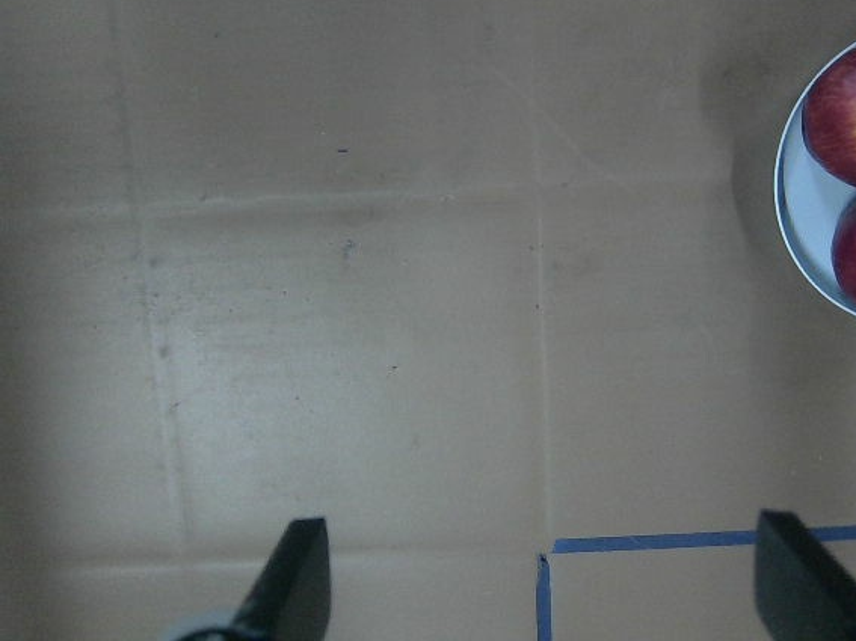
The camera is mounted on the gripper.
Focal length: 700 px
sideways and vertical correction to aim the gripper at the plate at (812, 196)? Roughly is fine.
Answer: Move the gripper 0.19 m right and 0.08 m up.
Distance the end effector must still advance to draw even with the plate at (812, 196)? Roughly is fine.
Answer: I'd say 0.28 m.
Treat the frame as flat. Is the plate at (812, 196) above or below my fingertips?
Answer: In the frame, the plate at (812, 196) is above the fingertips.
